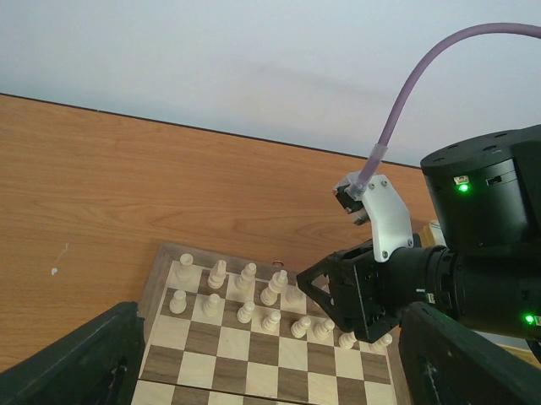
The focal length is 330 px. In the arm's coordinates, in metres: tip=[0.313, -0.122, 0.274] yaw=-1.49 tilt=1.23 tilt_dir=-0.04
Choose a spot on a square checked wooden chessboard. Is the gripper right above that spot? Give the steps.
Square checked wooden chessboard: at (201, 359)
Spot straight below the gripper: below the image
Gap right in the image ≈ 0.006 m
Gap up in the image ≈ 0.069 m
Image right, in the arm's axes = (cos(yaw), sin(yaw)) = (cos(-1.49), sin(-1.49)) = (0.081, -0.997)
Image up, in the arm's axes = (-sin(yaw), cos(yaw)) = (0.997, 0.081)
Move = gap right · image right + gap up · image up = 0.006 · (0.081, -0.997) + 0.069 · (0.997, 0.081) = (0.069, 0.000) m
New position = tip + move = (0.313, -0.122) + (0.069, 0.000) = (0.382, -0.122) m
Distance to move = √(0.069² + 0.000²) = 0.069 m
Lined up (within 0.02 m)? 0.069 ≥ 0.02, so no
